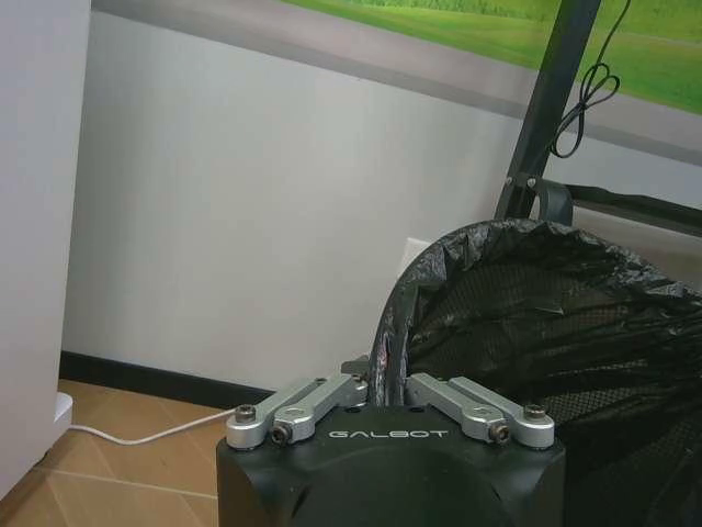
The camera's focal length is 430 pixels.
In this picture, how far from the camera is the trash bin located at (548, 363)?
Options: 16 cm | 26 cm
=> 26 cm
Quick one: depth of the point at (81, 405)?
Options: 80 cm | 405 cm | 137 cm | 236 cm
=> 80 cm
I want to know how far the point at (111, 397) is from the camera.
Options: 84 cm | 52 cm
=> 84 cm
Note to self: check how much farther the point at (253, 292) is from the camera than the point at (671, 318).
Options: 60 cm | 26 cm | 17 cm | 40 cm
=> 60 cm
Distance of the point at (19, 49) from the lens?
Options: 40 cm | 26 cm
=> 40 cm
The point at (111, 397) to the trash bin located at (548, 363), how far?
Options: 85 cm | 51 cm | 140 cm
=> 85 cm
The point at (240, 134) — depth?
Options: 20 cm | 10 cm | 77 cm | 39 cm
=> 77 cm
